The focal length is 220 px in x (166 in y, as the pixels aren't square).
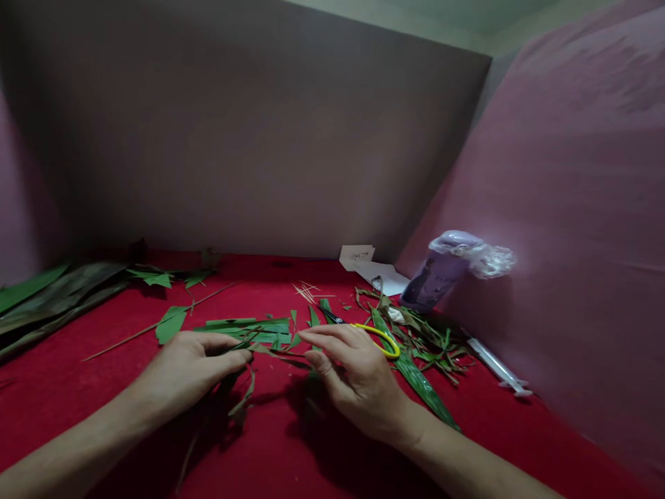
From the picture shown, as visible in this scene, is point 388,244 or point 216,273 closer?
point 216,273

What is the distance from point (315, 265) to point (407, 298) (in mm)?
253

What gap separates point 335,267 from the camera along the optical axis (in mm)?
621

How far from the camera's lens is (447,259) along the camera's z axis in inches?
16.37

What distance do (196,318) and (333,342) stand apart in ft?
0.816

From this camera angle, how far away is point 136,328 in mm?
278

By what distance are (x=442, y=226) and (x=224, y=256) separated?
1.737 feet

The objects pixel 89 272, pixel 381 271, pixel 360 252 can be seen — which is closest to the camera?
pixel 89 272

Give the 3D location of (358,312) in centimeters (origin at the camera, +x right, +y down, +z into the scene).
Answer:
(5.0, 16.7, 44.4)

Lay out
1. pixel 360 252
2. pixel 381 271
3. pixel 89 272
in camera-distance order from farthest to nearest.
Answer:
pixel 360 252, pixel 381 271, pixel 89 272

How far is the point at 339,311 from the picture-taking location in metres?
0.434

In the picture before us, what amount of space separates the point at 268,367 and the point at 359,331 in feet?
0.463

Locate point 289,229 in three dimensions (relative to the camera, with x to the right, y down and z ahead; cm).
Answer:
(-13.5, -7.9, 65.0)

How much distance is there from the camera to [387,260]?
0.701 metres

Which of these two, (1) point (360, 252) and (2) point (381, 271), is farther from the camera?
(1) point (360, 252)

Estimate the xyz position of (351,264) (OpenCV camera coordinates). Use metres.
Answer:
(0.052, 0.058, 0.650)

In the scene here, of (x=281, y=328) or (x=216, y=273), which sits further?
(x=216, y=273)

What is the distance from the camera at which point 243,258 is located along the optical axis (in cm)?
54.4

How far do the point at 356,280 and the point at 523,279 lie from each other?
28.9 cm

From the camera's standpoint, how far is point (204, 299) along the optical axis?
0.370m

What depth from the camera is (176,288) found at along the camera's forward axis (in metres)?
0.384

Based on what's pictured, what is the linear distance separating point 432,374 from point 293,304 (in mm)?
253

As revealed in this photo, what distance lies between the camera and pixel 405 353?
0.362 metres
